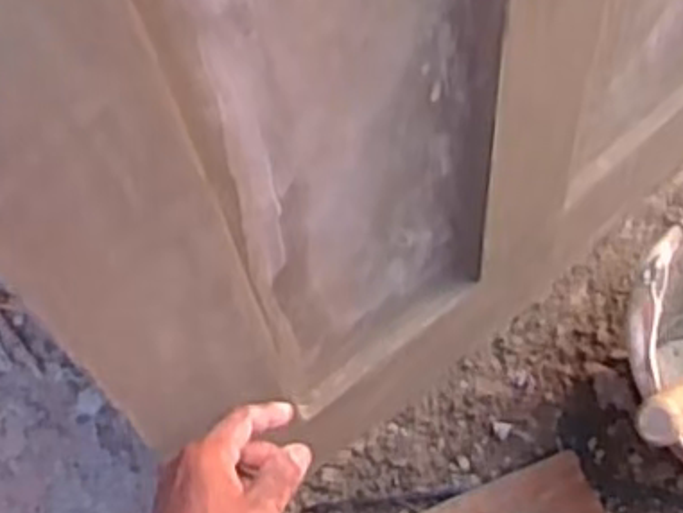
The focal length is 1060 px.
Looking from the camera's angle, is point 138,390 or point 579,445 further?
point 579,445

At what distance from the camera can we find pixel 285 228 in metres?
0.568

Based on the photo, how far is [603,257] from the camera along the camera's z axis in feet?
3.114

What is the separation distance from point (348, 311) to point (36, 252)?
323 millimetres

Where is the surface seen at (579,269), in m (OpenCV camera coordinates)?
(0.214, 0.012, 0.947)

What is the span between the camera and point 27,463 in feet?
2.870

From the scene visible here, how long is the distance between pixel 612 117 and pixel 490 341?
230 millimetres

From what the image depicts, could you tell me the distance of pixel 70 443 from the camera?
874 mm

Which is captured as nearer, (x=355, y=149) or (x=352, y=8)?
(x=352, y=8)

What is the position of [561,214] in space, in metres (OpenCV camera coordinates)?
(0.171, -0.032, 0.821)

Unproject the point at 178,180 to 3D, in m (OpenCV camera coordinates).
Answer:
(-0.066, -0.030, 0.441)

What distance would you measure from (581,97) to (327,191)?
0.710 feet

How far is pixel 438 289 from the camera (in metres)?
0.784

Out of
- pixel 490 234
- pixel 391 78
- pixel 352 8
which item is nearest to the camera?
pixel 352 8

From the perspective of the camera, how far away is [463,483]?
34.30 inches

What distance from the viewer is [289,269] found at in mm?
605

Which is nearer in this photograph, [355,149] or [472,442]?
[355,149]

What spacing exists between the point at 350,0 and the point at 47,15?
0.164 meters

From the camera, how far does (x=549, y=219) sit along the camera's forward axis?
0.805m

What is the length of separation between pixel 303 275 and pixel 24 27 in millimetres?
307

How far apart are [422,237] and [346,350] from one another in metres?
0.107

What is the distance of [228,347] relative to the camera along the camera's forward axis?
0.580 m

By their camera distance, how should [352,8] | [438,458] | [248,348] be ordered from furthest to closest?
[438,458]
[248,348]
[352,8]
